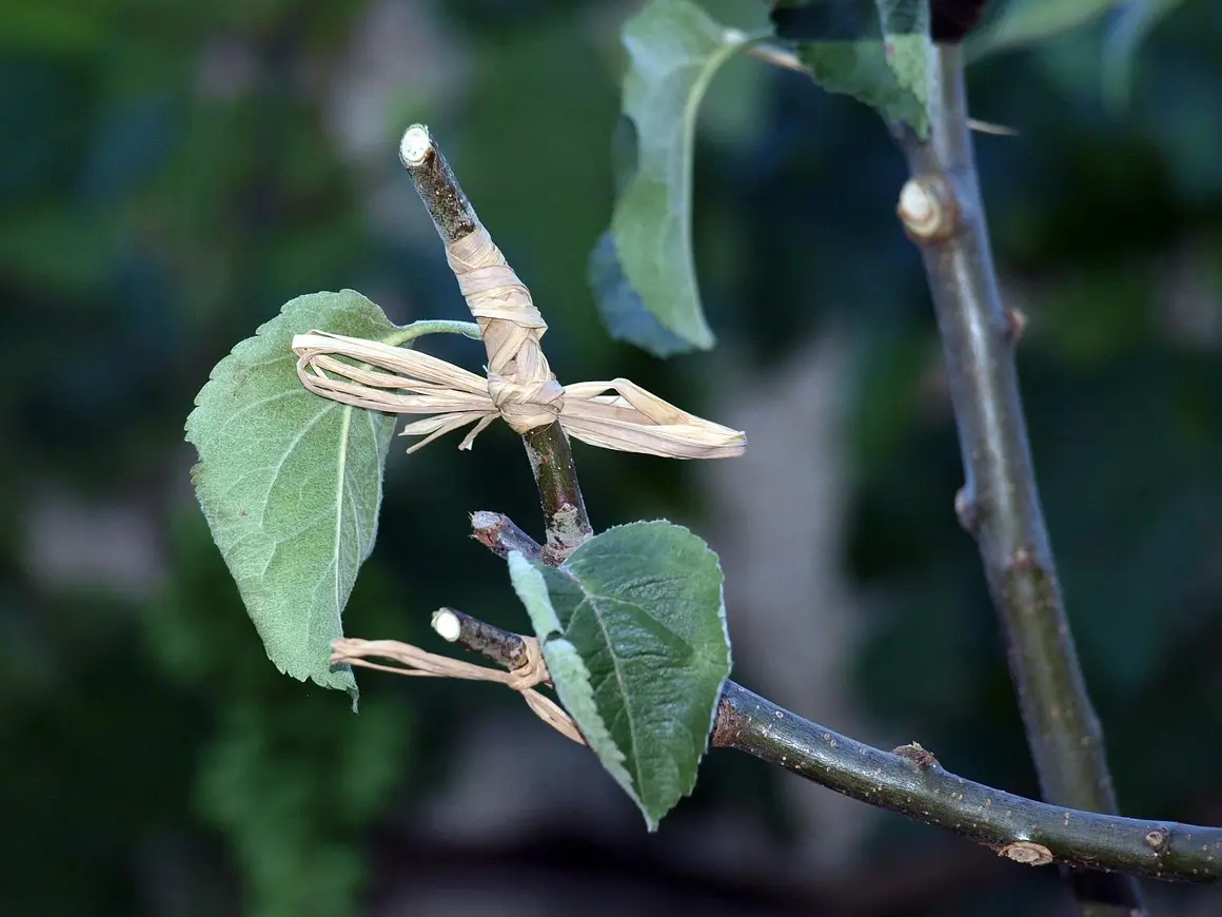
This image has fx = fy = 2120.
- Length of the bow of raffia at [505, 378]? Reply in plain English.
- I'd guess 7.3 centimetres.
- What is the depth value of the green leaf at [293, 484]? Reply in plain English.
- Estimated at 34.7 centimetres.
